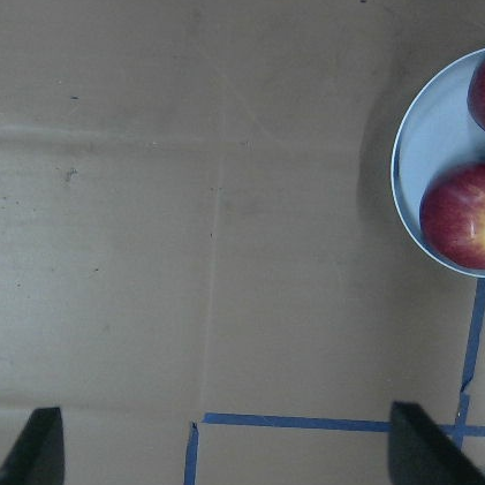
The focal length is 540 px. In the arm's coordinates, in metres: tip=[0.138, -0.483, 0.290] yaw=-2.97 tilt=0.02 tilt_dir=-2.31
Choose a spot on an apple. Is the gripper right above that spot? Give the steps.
Apple: pixel (478, 212)
Spot straight below the gripper: (195, 264)
Offset right in the image ≈ 0.197 m
Offset up in the image ≈ 0.043 m
Image right, in the arm's axes = (cos(yaw), sin(yaw)) = (cos(-2.97), sin(-2.97)) = (-0.985, -0.171)
Image up, in the arm's axes = (-sin(yaw), cos(yaw)) = (0.171, -0.985)
Move = offset right * image right + offset up * image up = 0.197 * (-0.985, -0.171) + 0.043 * (0.171, -0.985) = (-0.187, -0.076) m
Goal = tip + move = (0.138, -0.483) + (-0.187, -0.076) = (-0.049, -0.559) m
Distance to move = sqrt((-0.187)^2 + (-0.076)^2) = 0.202 m
Lined up (within 0.02 m)? 0.202 >= 0.02, so no
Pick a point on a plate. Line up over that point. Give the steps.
Plate: pixel (438, 138)
Spot straight below the gripper: (195, 264)
Offset right in the image ≈ 0.196 m
Offset up in the image ≈ 0.099 m
Image right, in the arm's axes = (cos(yaw), sin(yaw)) = (cos(-2.97), sin(-2.97)) = (-0.985, -0.171)
Image up, in the arm's axes = (-sin(yaw), cos(yaw)) = (0.171, -0.985)
Move = offset right * image right + offset up * image up = 0.196 * (-0.985, -0.171) + 0.099 * (0.171, -0.985) = (-0.176, -0.131) m
Goal = tip + move = (0.138, -0.483) + (-0.176, -0.131) = (-0.038, -0.614) m
Distance to move = sqrt((-0.176)^2 + (-0.131)^2) = 0.219 m
Lined up already (within 0.02 m)? 0.219 >= 0.02, so no
